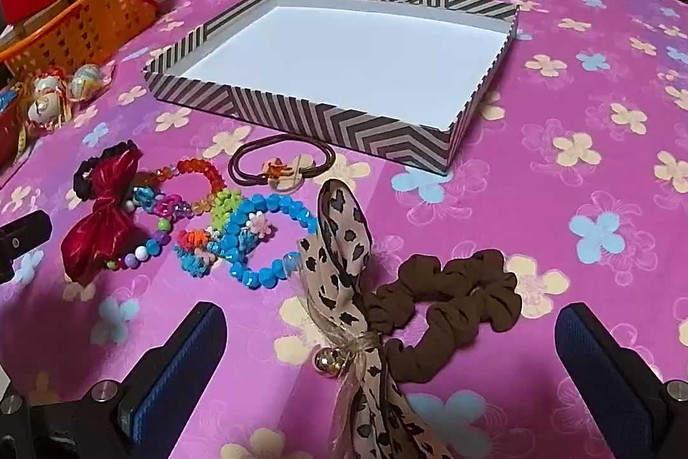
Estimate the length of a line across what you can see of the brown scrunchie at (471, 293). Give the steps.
Physical span ≈ 4.9 cm
Opposite edges: (409, 258), (466, 345)
Span in pixels = √((466 - 409)² + (345 - 258)²) = 104 px
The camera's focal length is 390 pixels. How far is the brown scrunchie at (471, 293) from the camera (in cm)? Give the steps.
Depth = focal length × physical span / span in pixels = 390 × 4.9 / 104 = 18.4 cm
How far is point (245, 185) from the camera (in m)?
0.261
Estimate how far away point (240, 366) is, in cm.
17.6
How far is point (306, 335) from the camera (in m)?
0.187
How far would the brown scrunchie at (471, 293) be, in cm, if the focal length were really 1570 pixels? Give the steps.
Depth = focal length × physical span / span in pixels = 1570 × 4.9 / 104 = 74.0 cm
